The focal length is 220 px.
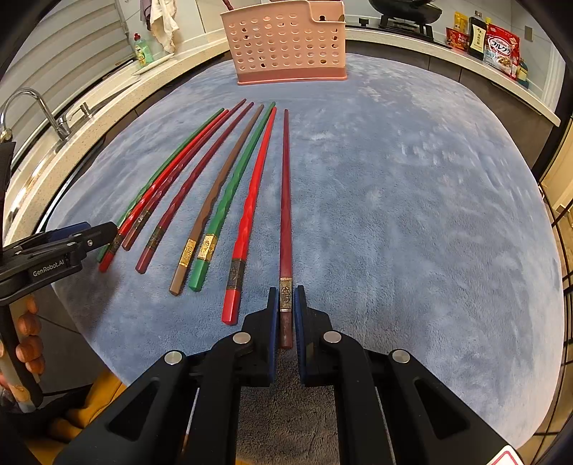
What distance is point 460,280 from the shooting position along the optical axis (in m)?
0.113

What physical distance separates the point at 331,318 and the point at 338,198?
0.279ft

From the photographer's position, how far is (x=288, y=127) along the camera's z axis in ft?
0.692

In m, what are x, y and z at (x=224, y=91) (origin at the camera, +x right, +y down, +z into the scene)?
(-0.106, -0.250, 0.301)

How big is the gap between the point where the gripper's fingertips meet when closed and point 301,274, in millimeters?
17

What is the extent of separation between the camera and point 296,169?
17.6 centimetres

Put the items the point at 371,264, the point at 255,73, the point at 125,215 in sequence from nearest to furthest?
the point at 371,264 < the point at 125,215 < the point at 255,73

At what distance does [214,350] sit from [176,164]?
20.3 centimetres

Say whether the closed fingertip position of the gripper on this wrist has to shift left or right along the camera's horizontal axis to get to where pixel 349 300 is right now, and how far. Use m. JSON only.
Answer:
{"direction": "right", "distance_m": 0.034}

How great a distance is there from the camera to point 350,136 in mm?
193

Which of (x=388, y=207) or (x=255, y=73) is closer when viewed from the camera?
(x=388, y=207)

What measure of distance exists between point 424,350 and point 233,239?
0.141 m

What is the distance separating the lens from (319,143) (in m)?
0.191

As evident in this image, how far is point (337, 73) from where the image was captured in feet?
0.900

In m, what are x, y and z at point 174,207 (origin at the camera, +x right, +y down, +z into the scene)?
(-0.095, -0.027, 0.168)

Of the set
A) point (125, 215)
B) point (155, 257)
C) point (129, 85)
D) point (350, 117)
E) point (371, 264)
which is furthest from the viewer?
point (129, 85)

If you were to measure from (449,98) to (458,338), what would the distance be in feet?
1.257

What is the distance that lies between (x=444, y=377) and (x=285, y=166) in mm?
192

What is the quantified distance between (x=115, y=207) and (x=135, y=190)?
1.21 inches

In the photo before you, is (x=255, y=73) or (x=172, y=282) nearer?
(x=172, y=282)

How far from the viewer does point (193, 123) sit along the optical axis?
0.249m

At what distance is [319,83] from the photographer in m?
0.277

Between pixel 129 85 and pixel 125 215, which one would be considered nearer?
pixel 125 215

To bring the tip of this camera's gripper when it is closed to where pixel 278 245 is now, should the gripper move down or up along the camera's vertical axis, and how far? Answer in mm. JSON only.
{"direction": "up", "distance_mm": 33}

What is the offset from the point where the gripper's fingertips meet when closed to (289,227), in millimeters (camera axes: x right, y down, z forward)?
(0, -45, 19)

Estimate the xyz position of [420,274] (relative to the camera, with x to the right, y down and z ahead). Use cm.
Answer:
(8.3, 2.1, 12.0)

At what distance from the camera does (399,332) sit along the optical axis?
0.346 ft
